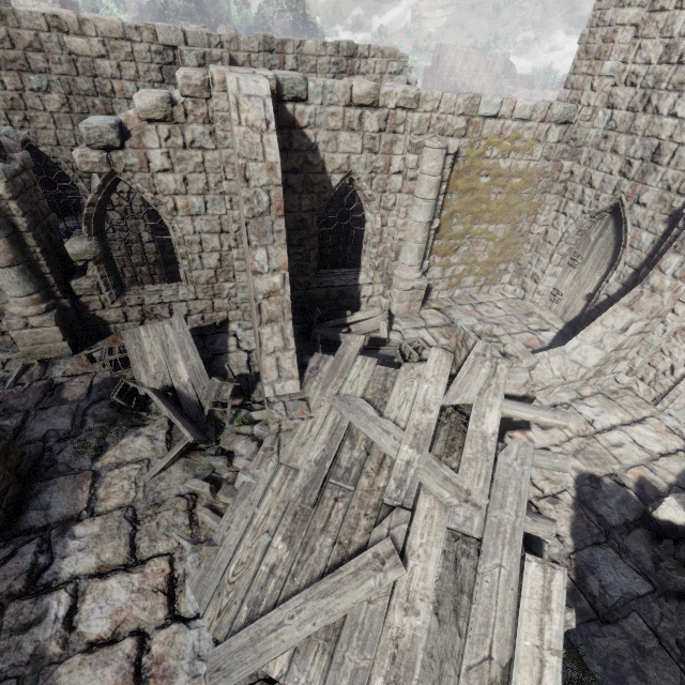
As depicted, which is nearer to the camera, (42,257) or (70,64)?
(42,257)

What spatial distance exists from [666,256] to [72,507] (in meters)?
13.3

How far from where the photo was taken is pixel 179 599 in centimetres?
511

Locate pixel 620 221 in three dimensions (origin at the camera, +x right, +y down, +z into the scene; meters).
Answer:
(7.86, -3.44, 9.69)

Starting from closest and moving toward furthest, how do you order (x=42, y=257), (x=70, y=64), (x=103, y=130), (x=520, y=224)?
1. (x=103, y=130)
2. (x=42, y=257)
3. (x=70, y=64)
4. (x=520, y=224)

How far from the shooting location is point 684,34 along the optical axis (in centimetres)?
767

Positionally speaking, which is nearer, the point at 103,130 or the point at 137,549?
the point at 137,549

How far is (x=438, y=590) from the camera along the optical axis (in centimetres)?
458

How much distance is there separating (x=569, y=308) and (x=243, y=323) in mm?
10712

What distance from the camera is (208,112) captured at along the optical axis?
23.5 feet

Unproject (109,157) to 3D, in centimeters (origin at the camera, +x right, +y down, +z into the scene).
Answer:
(-483, -383, 711)

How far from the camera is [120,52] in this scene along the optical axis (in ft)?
29.2

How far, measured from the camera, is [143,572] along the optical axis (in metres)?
5.34

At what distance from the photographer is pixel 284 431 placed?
661 cm

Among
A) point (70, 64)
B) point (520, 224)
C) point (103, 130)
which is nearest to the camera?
point (103, 130)

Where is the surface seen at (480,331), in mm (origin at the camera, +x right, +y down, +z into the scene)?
(3161, -258, 7871)

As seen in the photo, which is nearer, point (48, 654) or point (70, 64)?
point (48, 654)

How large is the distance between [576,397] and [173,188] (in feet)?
37.1

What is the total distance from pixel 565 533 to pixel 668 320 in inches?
234

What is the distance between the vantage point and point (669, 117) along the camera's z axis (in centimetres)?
812

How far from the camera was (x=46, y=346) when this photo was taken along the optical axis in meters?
8.41

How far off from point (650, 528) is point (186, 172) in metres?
12.0

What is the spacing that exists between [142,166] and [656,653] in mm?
12492
